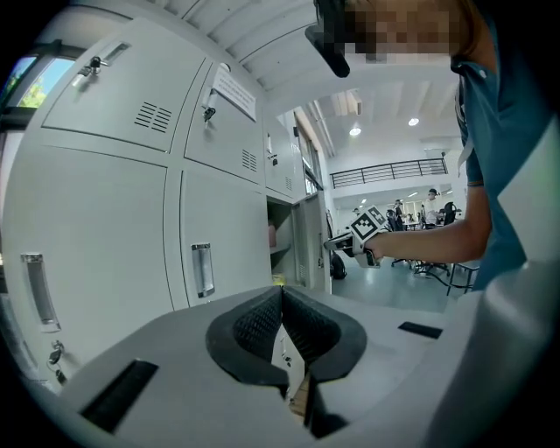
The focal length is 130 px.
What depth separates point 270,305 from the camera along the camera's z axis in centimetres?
8.9

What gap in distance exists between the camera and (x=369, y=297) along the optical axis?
1535mm

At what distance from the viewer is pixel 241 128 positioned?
1.278ft

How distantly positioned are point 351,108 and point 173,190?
6687 millimetres

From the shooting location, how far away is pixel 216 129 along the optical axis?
0.993 ft

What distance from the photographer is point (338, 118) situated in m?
4.652

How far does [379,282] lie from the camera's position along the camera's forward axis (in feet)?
6.137

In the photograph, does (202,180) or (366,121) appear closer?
(202,180)

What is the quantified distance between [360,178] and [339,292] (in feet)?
18.993

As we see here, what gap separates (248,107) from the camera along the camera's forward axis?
1.401ft

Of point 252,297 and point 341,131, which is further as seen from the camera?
point 341,131

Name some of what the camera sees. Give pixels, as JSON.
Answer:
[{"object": "closed lockers", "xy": [105, 219]}]

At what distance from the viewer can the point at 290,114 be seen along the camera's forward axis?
8.211 feet

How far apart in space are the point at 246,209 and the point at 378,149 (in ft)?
23.945

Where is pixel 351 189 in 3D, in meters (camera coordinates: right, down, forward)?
(3.407, -1.516, 5.851)

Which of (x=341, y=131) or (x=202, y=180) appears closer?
(x=202, y=180)

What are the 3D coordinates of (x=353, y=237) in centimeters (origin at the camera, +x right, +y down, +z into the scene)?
(20.2, 4.7, 33.6)

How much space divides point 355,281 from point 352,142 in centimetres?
623.4
